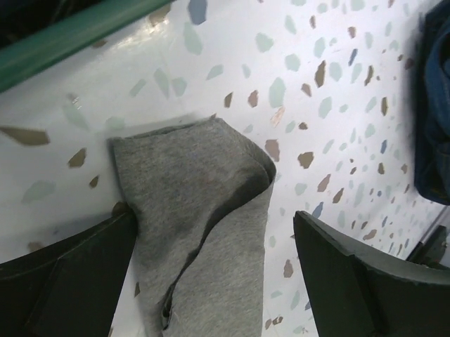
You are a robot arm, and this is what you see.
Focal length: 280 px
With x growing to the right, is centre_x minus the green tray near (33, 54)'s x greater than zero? yes
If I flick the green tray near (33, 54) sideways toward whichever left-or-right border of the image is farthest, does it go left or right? right
